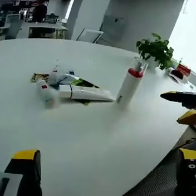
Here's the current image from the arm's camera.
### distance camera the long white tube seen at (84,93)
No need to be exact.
353 millimetres.

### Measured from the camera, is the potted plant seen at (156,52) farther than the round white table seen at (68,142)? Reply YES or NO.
YES.

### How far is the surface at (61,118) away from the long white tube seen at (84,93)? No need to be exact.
110 millimetres.

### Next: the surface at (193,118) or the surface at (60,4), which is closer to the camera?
The surface at (193,118).

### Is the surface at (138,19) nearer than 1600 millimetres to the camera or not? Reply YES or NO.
NO.

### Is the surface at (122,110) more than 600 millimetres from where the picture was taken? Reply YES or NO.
NO.

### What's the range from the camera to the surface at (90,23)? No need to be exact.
2598 millimetres.

